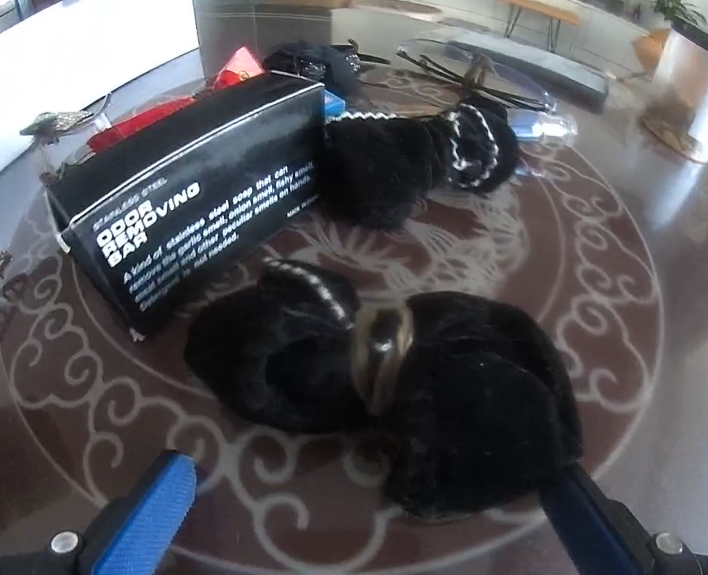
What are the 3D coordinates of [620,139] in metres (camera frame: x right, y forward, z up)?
(0.204, 0.255, 0.123)

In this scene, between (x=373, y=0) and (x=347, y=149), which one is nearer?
(x=347, y=149)

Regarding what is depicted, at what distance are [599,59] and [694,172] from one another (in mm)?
2483

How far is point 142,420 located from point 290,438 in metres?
0.052

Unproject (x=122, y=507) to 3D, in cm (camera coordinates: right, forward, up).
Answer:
(-5.3, 7.2, -4.8)

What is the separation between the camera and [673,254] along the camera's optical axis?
0.576 feet

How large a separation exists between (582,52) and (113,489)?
2.852m

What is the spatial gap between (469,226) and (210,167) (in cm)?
11.1

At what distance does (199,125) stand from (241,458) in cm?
10.7

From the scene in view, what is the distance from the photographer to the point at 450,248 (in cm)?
16.6

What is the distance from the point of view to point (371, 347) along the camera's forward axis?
0.098m

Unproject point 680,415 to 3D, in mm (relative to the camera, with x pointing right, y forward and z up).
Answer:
(130, 118, -46)

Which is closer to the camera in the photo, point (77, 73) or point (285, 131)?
point (285, 131)

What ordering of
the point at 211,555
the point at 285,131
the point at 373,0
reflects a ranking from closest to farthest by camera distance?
the point at 211,555, the point at 285,131, the point at 373,0

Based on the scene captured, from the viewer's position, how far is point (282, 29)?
38.2 centimetres

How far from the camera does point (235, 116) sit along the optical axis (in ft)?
0.405

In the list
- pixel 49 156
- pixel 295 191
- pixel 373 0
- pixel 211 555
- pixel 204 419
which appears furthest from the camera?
pixel 373 0

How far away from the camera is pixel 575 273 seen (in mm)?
161

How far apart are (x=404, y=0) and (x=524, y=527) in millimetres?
3107

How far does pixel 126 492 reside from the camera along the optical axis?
10.2 centimetres

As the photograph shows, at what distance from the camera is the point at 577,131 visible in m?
0.250

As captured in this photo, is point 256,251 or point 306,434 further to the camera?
point 256,251

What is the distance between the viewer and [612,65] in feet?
6.207
